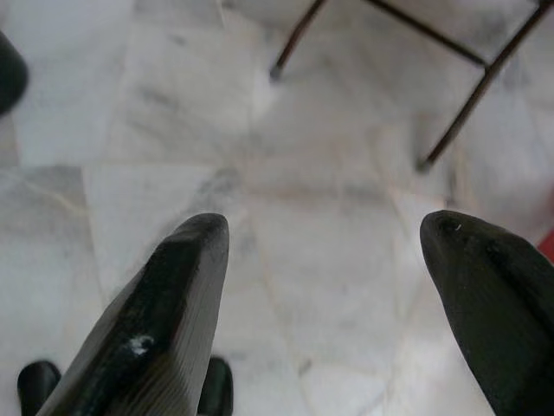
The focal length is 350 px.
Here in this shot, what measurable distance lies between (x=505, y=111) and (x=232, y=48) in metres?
0.710

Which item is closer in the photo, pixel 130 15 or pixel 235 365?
pixel 235 365

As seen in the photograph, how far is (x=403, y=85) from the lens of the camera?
2.887 feet

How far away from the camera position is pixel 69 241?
720mm

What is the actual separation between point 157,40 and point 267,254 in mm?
611

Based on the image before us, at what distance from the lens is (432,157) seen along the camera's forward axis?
0.803 meters

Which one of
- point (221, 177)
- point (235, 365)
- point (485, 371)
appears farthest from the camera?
point (221, 177)

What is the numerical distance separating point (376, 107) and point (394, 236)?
32.3 cm

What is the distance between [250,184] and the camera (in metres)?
0.783

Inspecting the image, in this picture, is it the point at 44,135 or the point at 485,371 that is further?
the point at 44,135

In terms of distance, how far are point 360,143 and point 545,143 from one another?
0.468 m

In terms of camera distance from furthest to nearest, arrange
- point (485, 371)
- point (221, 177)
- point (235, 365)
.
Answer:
1. point (221, 177)
2. point (235, 365)
3. point (485, 371)

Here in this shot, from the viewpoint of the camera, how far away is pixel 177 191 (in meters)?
0.765

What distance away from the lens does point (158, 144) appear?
809 mm

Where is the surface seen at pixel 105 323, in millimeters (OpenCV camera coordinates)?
(-27, 19, 57)

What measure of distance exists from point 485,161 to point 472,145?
0.165ft

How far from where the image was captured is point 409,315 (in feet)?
2.311

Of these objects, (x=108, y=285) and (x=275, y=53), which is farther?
(x=275, y=53)

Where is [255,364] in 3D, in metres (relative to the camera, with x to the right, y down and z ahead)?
(-0.033, 0.300, 0.663)

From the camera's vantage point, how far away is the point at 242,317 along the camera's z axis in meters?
0.686

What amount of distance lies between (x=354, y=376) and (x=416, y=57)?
2.546ft

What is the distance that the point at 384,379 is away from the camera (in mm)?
666

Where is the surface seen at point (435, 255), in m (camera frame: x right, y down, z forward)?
(0.044, 0.013, 0.094)
